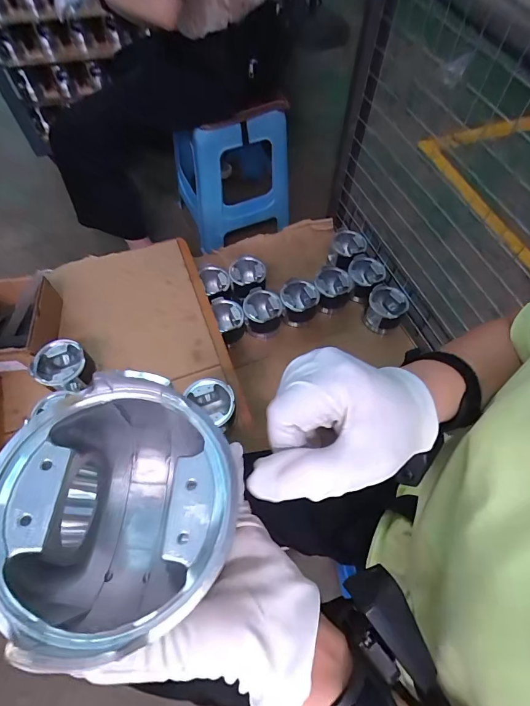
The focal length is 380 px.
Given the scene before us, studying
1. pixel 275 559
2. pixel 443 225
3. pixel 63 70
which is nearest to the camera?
pixel 275 559

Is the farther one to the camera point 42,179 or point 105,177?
point 42,179

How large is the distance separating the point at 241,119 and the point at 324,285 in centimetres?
50.4

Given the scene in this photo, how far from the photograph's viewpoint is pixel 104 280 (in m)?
0.904

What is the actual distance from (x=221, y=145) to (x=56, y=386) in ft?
2.461

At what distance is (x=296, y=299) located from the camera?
37.91 inches

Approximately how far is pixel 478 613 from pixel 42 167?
5.774 feet

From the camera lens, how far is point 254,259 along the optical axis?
99.3 centimetres

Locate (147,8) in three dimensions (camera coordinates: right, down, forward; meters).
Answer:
(-0.221, -0.647, 0.706)

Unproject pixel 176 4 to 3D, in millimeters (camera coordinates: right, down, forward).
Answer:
(-160, -629, 678)

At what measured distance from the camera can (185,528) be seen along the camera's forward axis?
14.8cm

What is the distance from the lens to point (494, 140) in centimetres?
152.4

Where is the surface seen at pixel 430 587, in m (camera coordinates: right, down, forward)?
(0.128, 0.181, 0.290)

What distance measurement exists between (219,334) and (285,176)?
68.1 cm

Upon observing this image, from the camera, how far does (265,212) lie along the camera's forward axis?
1.290 metres

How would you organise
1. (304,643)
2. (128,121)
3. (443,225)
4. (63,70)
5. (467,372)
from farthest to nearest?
(128,121) → (63,70) → (443,225) → (467,372) → (304,643)

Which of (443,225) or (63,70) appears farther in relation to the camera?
(63,70)

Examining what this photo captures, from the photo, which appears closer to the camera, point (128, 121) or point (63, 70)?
point (63, 70)

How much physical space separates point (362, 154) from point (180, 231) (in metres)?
0.730

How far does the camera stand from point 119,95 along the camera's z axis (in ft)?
4.104

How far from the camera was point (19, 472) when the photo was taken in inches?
5.90

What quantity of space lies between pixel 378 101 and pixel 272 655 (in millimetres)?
1006

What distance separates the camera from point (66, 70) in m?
1.199
